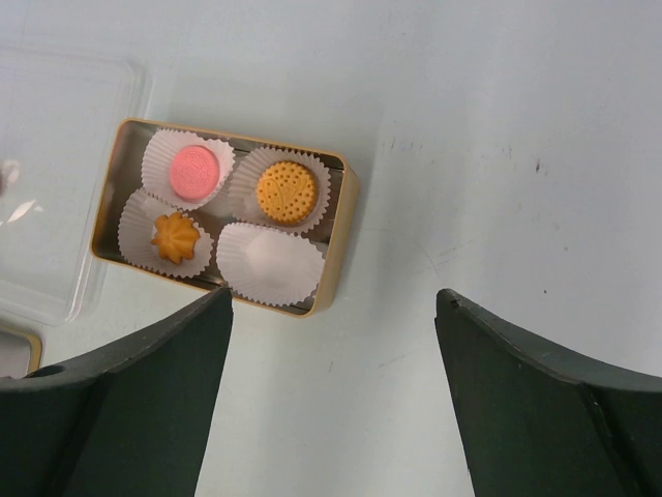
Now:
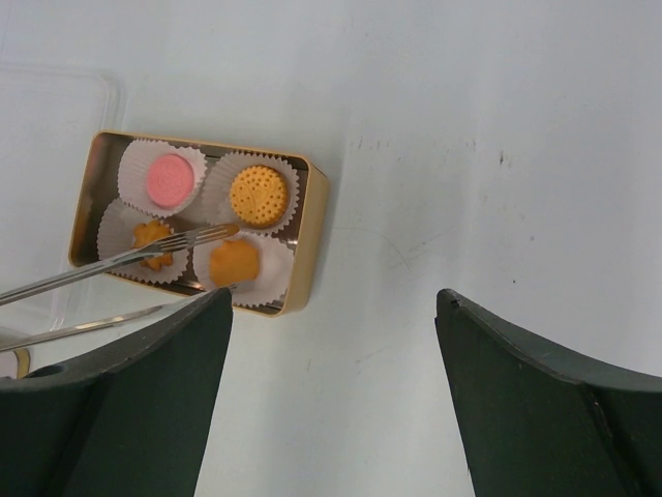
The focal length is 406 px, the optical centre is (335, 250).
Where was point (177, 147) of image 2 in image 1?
[205, 139]
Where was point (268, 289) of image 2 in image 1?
[293, 289]
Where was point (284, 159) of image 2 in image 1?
[317, 157]
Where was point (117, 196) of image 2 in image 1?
[140, 186]
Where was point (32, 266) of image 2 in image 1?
[48, 253]
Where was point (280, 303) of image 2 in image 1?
[307, 304]
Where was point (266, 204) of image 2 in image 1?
[294, 201]
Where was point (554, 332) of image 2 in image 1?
[585, 345]
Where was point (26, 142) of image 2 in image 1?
[46, 126]
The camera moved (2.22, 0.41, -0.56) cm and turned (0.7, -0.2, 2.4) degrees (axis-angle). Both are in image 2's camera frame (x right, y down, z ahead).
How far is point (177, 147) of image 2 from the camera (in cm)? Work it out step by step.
In image 1: (205, 139)
Lens distortion: small
With the camera's turn undone = (205, 139) rotated by (-0.7, 0.2, -2.4) degrees = (203, 150)
Shift in x = 203 - 177 = 26 px
Pixels from centre = 203 - 335 = -132 px
Depth = (focal length * move right - pixels from centre * move ahead) / shift = (406 * 2.22 - (-132) * (-0.56)) / 26 = (901.32 - 73.92) / 26 = 827.4 / 26 = 31.8 cm
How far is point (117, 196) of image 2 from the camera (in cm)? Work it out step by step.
In image 1: (140, 186)
Lens distortion: small
With the camera's turn undone = (140, 186) rotated by (-0.7, 0.2, -2.4) degrees = (140, 199)
Shift in x = 140 - 117 = 23 px
Pixels from centre = 140 - 335 = -195 px
Depth = (focal length * move right - pixels from centre * move ahead) / shift = (406 * 2.22 - (-195) * (-0.56)) / 23 = (901.32 - 109.2) / 23 = 792.12 / 23 = 34.4 cm
